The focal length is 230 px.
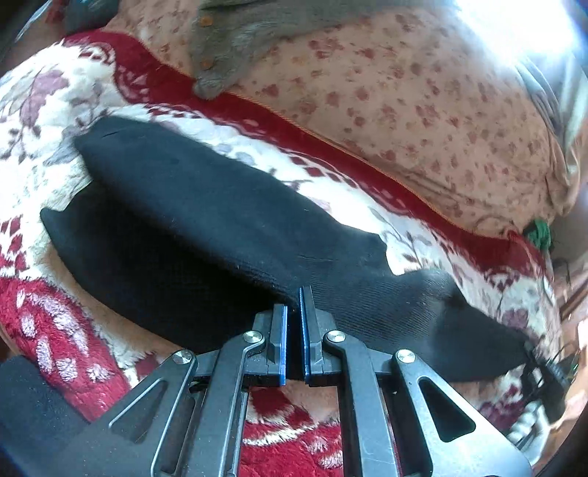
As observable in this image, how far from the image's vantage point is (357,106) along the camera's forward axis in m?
0.359

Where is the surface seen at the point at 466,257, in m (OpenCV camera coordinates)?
(0.388, 0.038, 0.389)

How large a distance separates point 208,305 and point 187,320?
0.017m

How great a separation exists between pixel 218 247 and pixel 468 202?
1.854 ft

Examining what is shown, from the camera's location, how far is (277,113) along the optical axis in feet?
1.218

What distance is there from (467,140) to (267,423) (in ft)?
2.074

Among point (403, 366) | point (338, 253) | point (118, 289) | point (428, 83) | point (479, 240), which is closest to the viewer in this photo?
point (403, 366)

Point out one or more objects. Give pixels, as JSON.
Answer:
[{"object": "red-and-white floral blanket", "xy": [55, 110]}]

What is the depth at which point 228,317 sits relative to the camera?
0.388 ft

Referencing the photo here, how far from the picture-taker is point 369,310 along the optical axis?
141 mm

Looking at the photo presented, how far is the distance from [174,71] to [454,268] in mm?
643

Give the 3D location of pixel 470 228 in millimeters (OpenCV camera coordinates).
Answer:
(463, -30, 447)

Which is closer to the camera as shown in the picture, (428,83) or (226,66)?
(226,66)

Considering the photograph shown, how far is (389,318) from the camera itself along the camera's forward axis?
14.3cm

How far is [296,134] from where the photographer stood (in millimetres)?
368

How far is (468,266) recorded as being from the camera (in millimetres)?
358

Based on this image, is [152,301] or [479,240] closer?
[152,301]

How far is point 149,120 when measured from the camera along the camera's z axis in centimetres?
24.4
